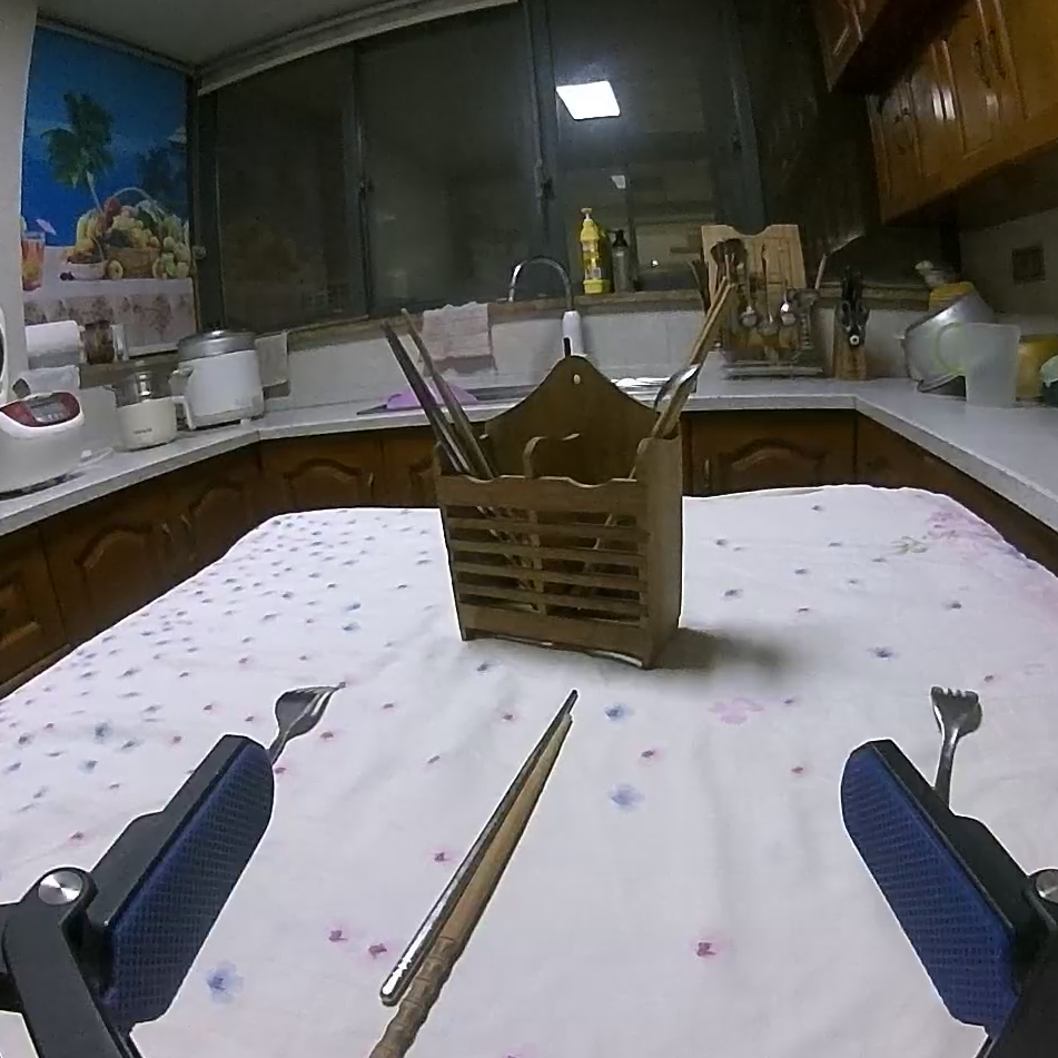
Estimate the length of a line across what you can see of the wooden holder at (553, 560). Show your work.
Real size ≈ 18.7 cm
Edges: (559, 364), (559, 645)
Size in the image = 645 - 364 = 281 px
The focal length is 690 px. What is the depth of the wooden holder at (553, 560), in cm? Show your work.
Distance from the camera = focal length · real size / size in the image = 690 · 18.7 / 281 = 45.9 cm
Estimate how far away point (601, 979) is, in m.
0.194
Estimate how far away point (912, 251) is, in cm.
175.0
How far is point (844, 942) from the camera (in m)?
0.192
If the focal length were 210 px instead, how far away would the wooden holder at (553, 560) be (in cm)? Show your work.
Distance from the camera = focal length · real size / size in the image = 210 · 18.7 / 281 = 14.0 cm
